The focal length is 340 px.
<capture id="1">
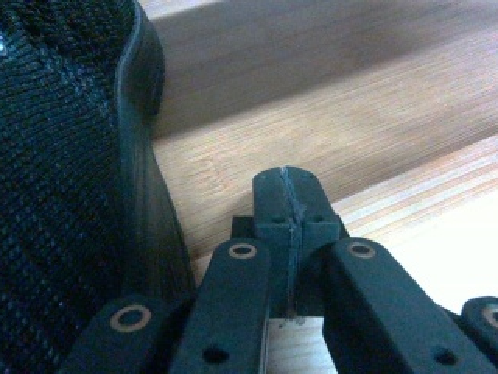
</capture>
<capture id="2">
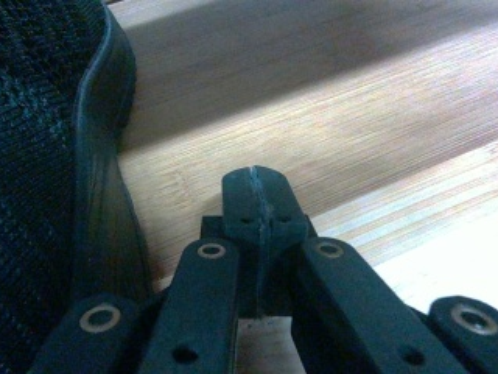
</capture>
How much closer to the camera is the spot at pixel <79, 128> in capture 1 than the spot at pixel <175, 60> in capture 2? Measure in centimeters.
10
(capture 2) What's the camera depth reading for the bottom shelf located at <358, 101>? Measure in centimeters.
15
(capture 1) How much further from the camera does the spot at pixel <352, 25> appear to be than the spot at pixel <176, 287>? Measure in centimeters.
9
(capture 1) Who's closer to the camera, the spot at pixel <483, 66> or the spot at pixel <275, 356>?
spot at pixel <275, 356>
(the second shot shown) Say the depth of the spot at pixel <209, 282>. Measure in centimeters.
6
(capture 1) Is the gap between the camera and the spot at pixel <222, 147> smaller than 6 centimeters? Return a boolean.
false
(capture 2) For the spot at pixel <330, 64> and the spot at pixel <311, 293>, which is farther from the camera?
spot at pixel <330, 64>
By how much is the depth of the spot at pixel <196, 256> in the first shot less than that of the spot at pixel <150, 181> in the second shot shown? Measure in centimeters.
2
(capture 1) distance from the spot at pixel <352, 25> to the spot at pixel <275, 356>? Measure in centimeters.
17
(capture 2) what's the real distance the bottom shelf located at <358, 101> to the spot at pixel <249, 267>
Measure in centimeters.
10
